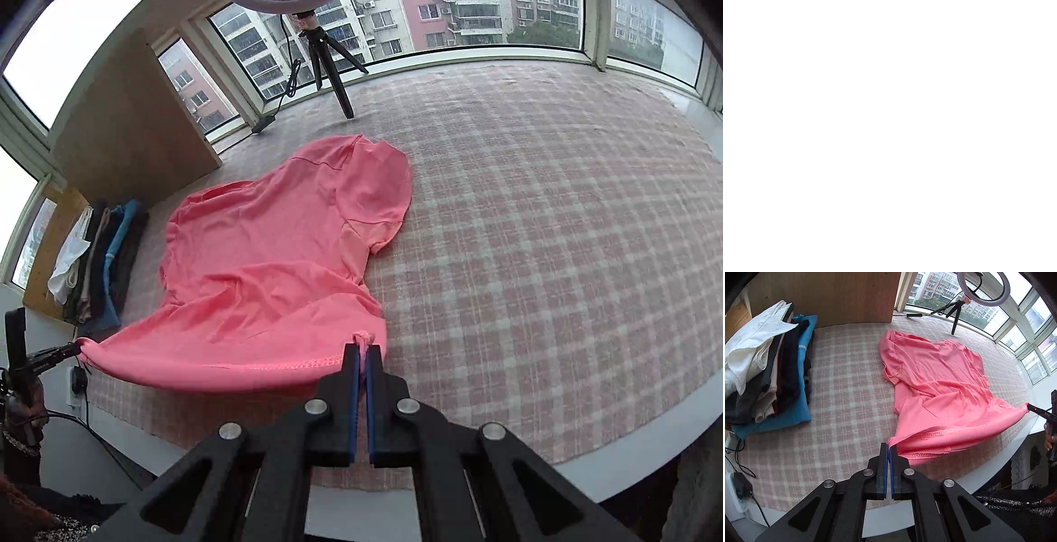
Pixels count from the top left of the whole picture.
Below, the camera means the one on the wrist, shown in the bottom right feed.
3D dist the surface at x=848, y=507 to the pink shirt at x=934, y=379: 13.2 inches
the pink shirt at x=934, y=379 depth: 12.6 inches
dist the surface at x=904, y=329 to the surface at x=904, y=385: 10.2 inches
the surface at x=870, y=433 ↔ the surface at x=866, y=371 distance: 6.1 inches
